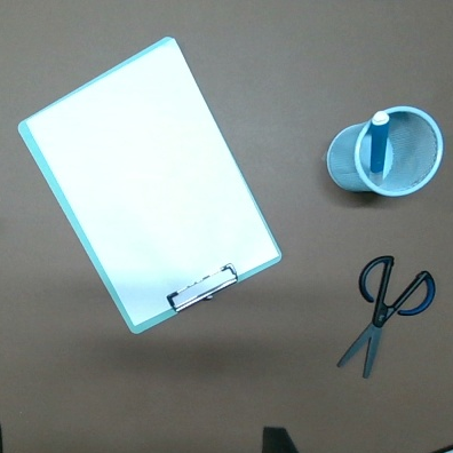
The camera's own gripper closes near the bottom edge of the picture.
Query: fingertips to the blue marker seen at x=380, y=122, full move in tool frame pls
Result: Right by 22.5 centimeters; up by 17.8 centimeters; forward by 28.8 centimeters
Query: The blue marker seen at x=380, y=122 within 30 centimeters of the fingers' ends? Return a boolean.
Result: False
